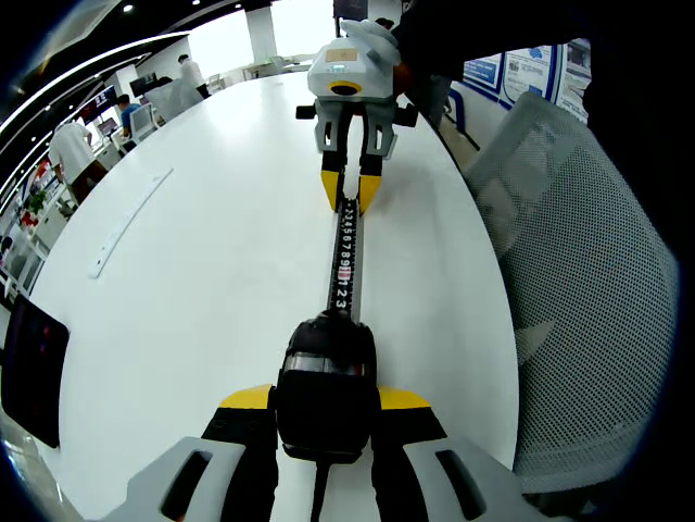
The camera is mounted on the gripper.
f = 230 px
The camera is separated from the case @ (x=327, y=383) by 8 centimetres.
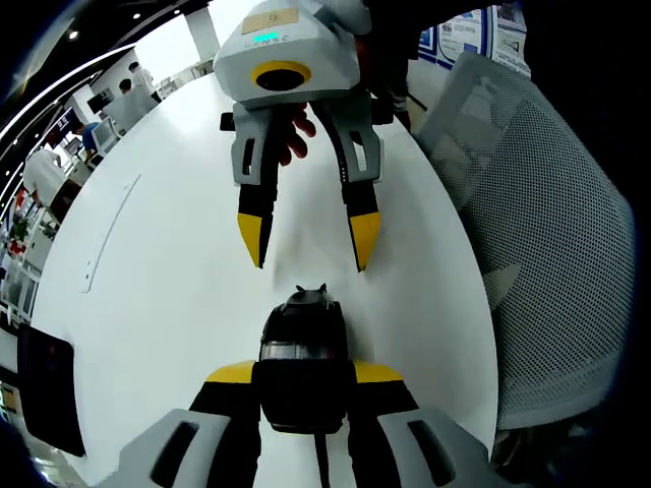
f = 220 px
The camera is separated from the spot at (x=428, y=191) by 23 centimetres.
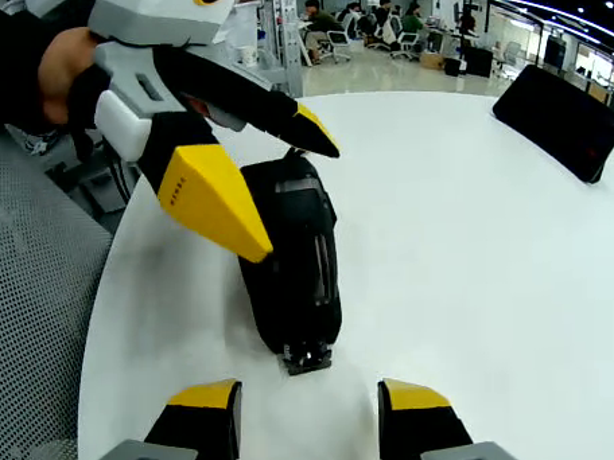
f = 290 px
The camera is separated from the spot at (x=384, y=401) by 9 centimetres.
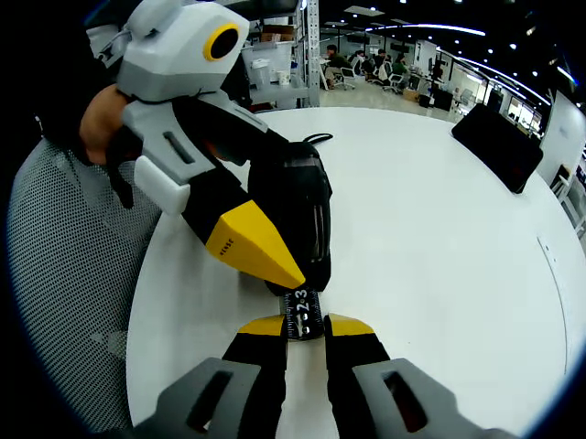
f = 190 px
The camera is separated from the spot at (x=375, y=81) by 370 centimetres.
